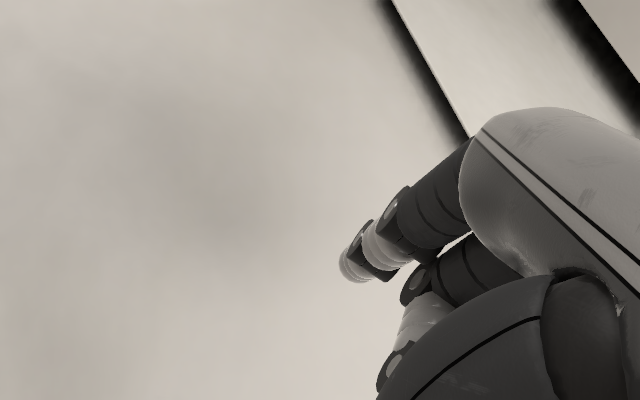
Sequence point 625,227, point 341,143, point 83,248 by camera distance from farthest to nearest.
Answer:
1. point 341,143
2. point 83,248
3. point 625,227

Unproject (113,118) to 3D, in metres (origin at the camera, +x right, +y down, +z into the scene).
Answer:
(-0.131, -0.052, 0.381)

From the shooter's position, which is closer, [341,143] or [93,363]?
[93,363]

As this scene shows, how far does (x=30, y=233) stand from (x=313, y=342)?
17.2cm

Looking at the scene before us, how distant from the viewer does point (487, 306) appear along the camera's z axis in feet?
0.350

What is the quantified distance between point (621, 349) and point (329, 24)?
0.531 meters

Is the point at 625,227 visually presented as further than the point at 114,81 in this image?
No

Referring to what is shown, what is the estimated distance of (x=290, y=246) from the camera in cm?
40.2

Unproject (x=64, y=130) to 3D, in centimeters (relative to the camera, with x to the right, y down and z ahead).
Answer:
(-15.2, -4.1, 35.7)

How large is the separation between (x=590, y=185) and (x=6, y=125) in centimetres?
32.4

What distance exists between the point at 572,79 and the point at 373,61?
338 millimetres

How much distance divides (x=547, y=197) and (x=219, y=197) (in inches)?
11.59

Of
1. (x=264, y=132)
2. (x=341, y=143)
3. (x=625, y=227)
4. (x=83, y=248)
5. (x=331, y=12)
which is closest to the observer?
(x=625, y=227)

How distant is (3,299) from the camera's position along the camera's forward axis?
28.8cm

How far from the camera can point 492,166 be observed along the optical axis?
14.6cm

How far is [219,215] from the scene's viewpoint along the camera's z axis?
0.384m

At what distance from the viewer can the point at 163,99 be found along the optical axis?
0.413 meters

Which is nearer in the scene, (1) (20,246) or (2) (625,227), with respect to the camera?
(2) (625,227)

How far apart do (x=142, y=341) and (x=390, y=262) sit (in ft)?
0.486

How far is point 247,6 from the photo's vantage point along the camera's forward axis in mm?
525

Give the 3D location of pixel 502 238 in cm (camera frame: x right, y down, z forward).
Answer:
(4.2, 0.9, 14.0)

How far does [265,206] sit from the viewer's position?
16.12 inches

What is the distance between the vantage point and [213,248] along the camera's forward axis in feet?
1.207
